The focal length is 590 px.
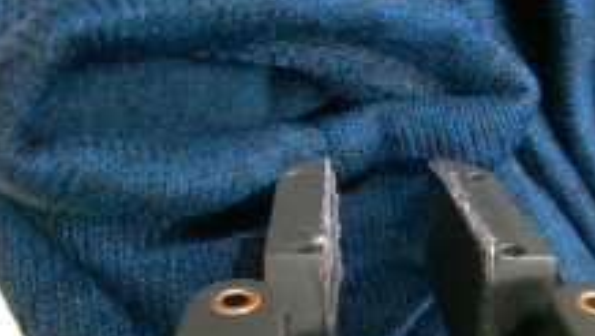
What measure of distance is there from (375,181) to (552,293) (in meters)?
0.043

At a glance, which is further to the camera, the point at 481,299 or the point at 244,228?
the point at 244,228

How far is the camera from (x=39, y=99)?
0.284ft

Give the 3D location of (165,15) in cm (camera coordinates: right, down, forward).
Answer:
(-1.9, -2.3, 8.9)

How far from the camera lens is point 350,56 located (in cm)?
9.9

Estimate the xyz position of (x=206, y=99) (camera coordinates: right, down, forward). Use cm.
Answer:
(-1.5, -1.1, 9.6)

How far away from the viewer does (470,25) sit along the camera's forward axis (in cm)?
9.9

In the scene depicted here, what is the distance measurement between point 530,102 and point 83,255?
0.080m

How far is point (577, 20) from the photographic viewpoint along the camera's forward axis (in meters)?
0.112

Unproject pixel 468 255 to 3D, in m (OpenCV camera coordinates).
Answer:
(0.022, 0.011, 0.076)

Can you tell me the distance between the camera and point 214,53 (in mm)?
95

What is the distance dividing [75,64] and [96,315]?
0.038 metres

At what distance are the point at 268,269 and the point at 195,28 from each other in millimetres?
40

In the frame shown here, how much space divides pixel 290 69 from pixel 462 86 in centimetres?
3.2

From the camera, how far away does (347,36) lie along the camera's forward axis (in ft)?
0.316

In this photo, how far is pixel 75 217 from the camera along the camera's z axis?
0.090m

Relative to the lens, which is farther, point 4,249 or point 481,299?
point 4,249

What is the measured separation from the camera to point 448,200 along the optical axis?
87 mm

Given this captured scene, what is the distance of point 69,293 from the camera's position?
0.091 meters
